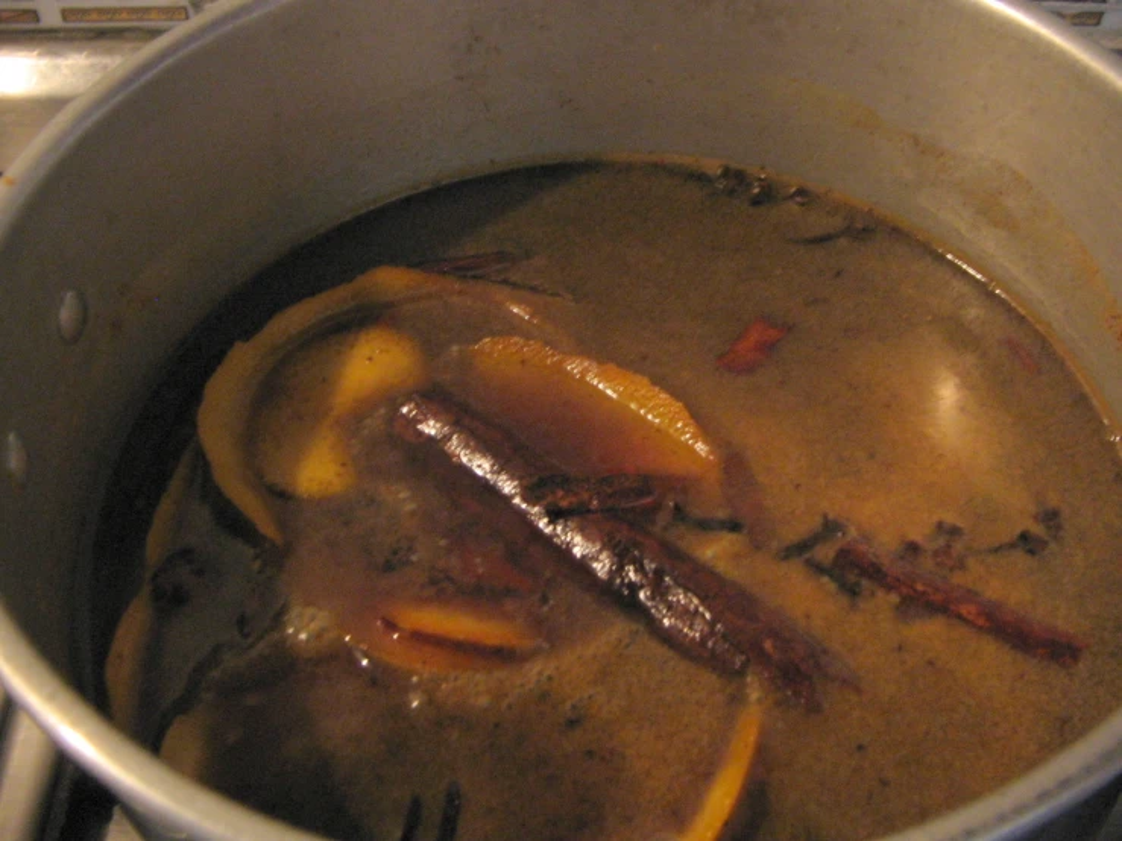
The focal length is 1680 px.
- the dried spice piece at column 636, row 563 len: 7.9 cm.
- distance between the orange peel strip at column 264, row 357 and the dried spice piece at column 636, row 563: 7.5 cm.
